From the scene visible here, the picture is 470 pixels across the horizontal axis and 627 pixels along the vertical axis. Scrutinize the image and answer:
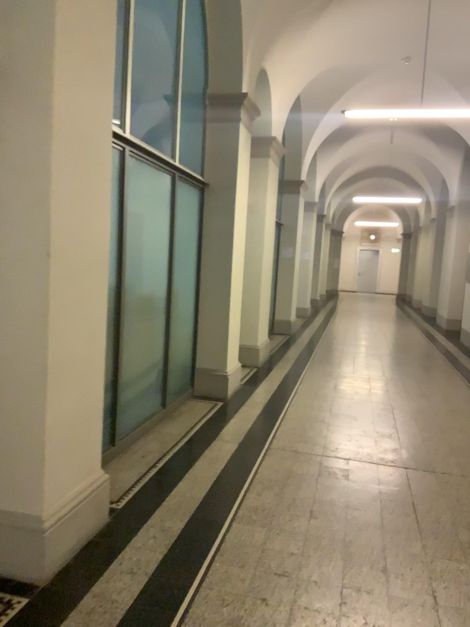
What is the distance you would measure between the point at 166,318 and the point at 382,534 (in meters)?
2.49

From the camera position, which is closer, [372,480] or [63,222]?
[63,222]

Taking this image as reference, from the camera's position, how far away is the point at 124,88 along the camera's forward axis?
3.41 meters

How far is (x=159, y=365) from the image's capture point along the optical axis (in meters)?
4.49

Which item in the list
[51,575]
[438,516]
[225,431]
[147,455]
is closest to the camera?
[51,575]

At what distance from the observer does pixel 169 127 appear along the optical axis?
14.1ft

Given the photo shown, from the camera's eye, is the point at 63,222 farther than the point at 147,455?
No

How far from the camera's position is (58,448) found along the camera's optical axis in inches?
92.6

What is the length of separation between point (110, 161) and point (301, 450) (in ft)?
8.10

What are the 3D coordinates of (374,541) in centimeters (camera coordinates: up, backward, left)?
(-123, -275, -74)

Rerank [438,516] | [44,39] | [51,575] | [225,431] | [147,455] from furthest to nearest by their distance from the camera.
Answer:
[225,431] > [147,455] > [438,516] > [51,575] > [44,39]

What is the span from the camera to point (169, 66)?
4180mm

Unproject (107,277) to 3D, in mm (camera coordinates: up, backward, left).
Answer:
(190, -3348, 806)

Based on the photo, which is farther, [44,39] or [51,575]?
[51,575]

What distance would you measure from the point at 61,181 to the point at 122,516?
5.89 feet

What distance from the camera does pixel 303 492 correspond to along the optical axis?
3.28m

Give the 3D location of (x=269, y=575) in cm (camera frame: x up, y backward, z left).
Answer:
(-123, -241, -16)

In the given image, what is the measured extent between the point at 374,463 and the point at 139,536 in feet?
6.22

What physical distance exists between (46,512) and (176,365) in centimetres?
267

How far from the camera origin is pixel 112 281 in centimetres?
341

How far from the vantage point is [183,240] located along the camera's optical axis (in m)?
4.67

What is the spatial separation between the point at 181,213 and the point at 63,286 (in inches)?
94.5

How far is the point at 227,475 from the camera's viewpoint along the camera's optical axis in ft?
11.4
